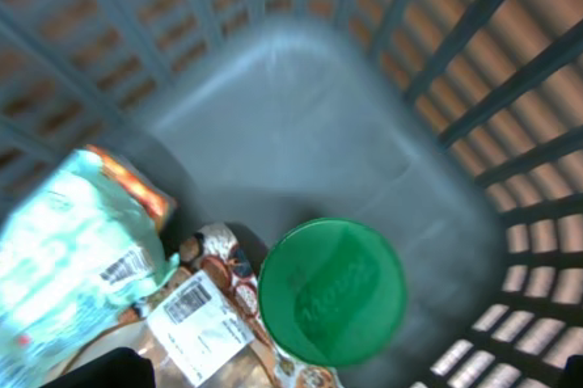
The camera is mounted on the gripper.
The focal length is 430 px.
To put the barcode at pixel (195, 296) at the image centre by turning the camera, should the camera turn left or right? Left
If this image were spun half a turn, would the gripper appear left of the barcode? Yes
